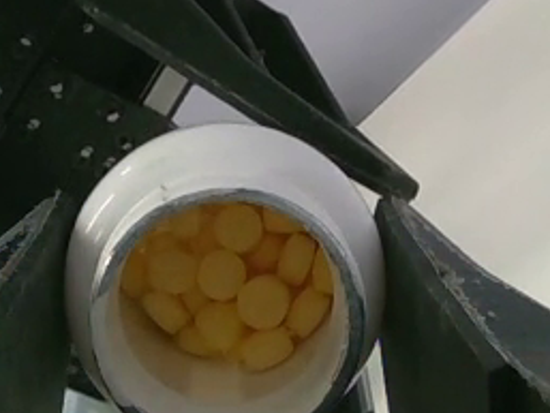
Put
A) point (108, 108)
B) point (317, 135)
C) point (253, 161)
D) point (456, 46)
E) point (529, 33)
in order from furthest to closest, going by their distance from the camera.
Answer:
point (456, 46) > point (529, 33) > point (108, 108) > point (317, 135) > point (253, 161)

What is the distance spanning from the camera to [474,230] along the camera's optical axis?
64.0 centimetres

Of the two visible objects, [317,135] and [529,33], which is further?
[529,33]

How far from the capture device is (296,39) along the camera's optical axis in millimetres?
214

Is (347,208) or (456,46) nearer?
(347,208)

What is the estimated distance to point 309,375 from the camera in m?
0.134

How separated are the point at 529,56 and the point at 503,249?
6.66 inches

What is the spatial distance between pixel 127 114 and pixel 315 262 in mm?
96

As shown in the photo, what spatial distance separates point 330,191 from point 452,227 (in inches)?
21.49

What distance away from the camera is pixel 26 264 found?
10.9 cm

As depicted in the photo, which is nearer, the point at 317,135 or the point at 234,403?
the point at 234,403

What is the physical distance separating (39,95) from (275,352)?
99mm

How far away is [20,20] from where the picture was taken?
18.9 centimetres

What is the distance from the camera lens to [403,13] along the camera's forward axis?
834 mm

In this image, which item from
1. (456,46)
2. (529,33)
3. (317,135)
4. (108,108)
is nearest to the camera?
(317,135)

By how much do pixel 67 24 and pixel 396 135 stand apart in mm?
599

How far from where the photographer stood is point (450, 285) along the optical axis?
0.104 meters

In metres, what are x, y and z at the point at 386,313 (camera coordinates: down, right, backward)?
(0.017, 0.018, -0.140)

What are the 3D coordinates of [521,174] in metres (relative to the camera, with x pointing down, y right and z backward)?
(-0.025, 0.181, -0.624)

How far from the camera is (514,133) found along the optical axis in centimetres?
64.6

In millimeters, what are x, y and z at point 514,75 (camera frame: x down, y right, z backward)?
(-106, 194, -676)

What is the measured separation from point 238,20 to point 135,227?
0.092 metres

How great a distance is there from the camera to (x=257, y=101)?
16.9cm
